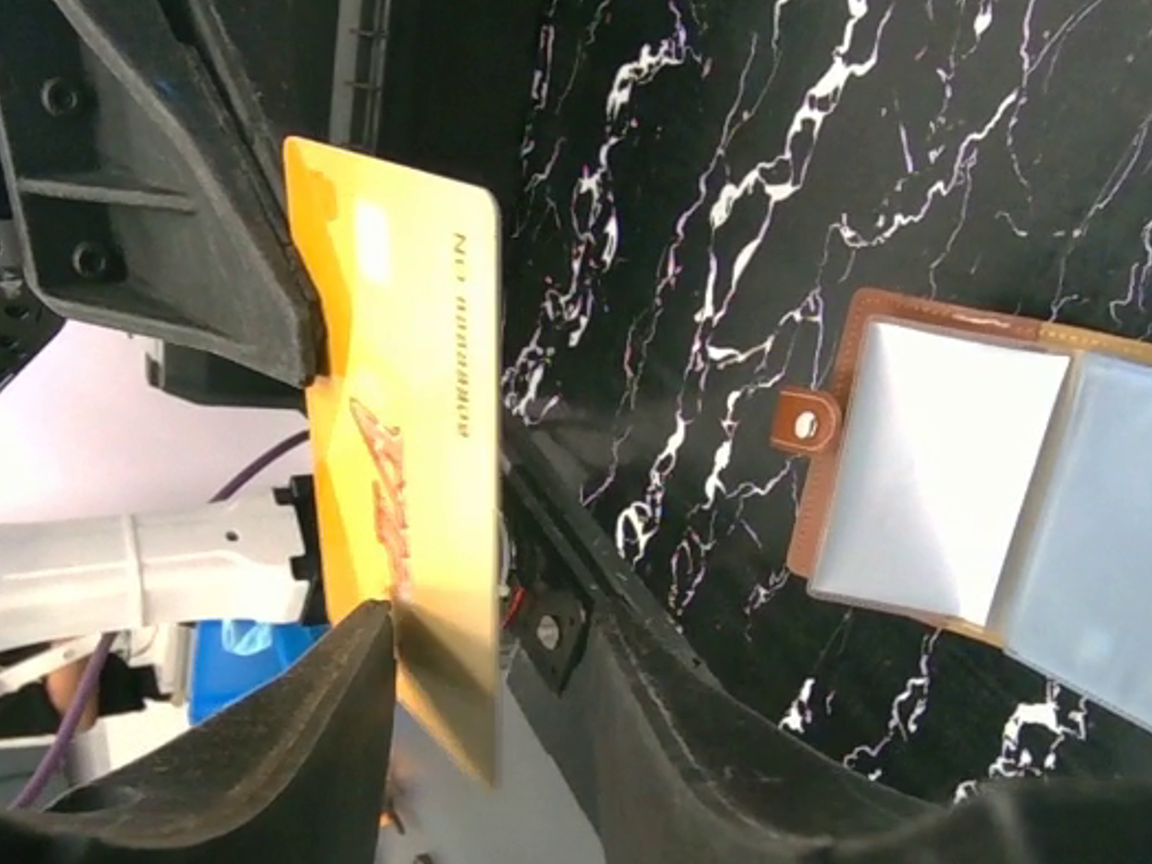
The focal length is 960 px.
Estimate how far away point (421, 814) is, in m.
0.782
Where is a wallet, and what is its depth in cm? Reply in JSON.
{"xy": [1131, 506], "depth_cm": 26.1}
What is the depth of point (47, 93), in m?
0.169
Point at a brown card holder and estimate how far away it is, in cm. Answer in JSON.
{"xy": [805, 425], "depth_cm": 30.8}
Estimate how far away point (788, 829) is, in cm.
6.1
